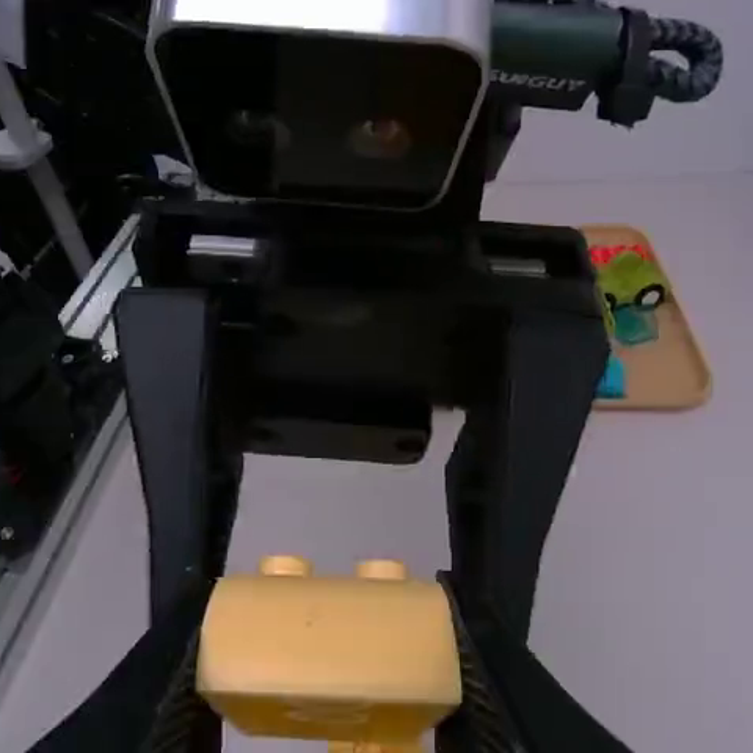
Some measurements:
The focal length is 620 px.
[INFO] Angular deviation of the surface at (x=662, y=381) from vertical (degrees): 89 degrees
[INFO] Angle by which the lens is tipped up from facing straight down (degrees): 46 degrees
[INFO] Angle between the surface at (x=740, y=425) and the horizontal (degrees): 0 degrees
